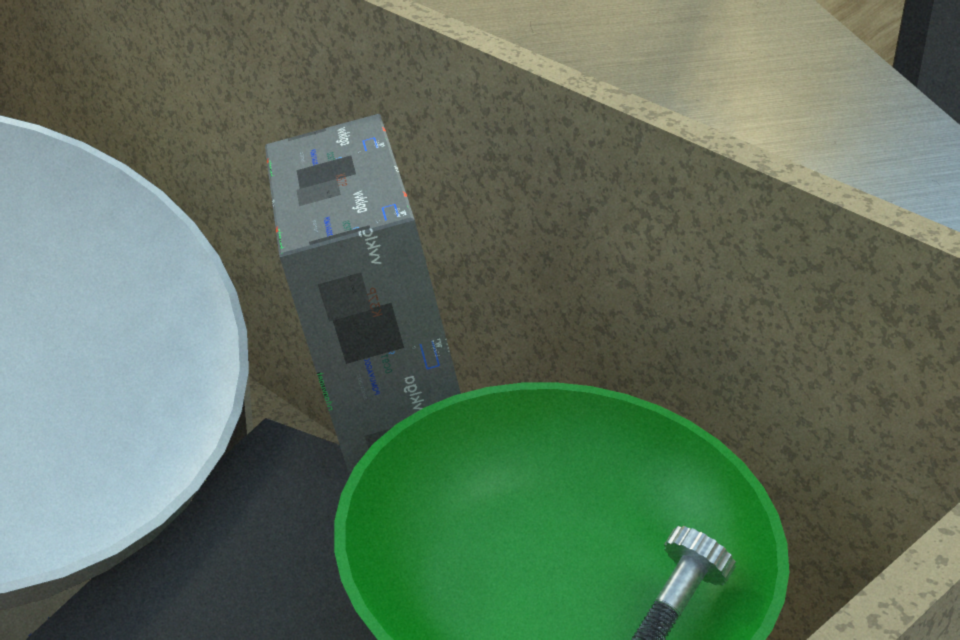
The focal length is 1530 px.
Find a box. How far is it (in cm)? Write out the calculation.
Location: (358, 280)
Opposite edges: (298, 313), (427, 271)
Apparent size = √((427 - 298)² + (313 - 271)²) = 136 px
Real size ≈ 3.9 cm
Depth = focal length · real size / apparent size = 1530 · 3.9 / 136 = 43.9 cm
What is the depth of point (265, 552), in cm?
45.4
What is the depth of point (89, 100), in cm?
73.1
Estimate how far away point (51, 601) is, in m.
0.550
